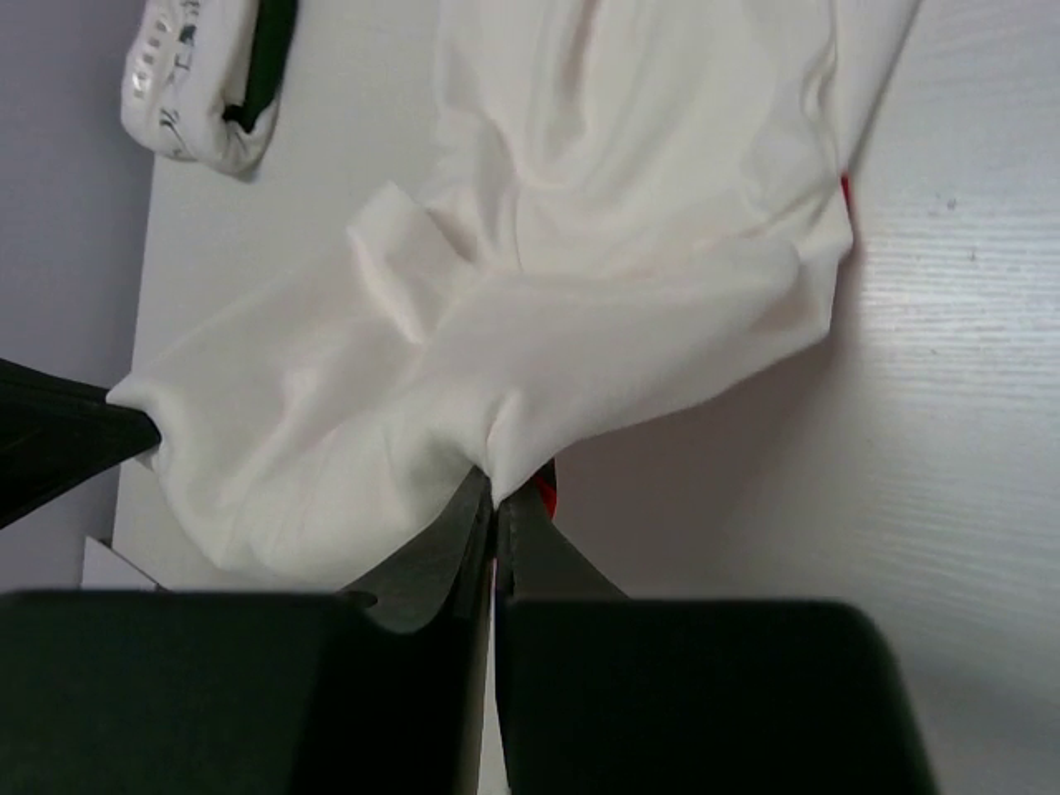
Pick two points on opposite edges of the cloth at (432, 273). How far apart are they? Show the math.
Physical size ≈ 33.2 cm
Endpoints: (153, 415), (903, 34)
Size in pixels = √((903 − 153)² + (415 − 34)²) = 841 px
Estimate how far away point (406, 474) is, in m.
0.156
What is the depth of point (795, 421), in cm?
27.8
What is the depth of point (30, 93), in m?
0.672
